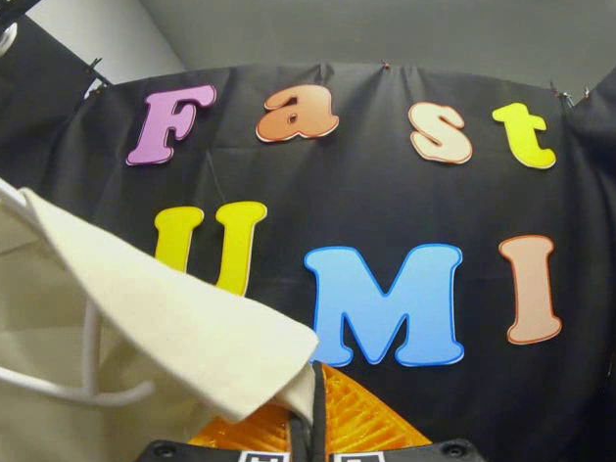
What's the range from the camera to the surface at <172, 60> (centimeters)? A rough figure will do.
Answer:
198 cm
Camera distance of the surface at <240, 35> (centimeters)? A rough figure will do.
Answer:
183 cm
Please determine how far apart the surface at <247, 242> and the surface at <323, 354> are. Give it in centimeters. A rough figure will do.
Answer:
32 cm
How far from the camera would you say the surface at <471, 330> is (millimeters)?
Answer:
583 mm
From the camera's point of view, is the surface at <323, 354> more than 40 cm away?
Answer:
yes
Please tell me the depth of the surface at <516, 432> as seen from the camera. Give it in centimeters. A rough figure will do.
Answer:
49 cm
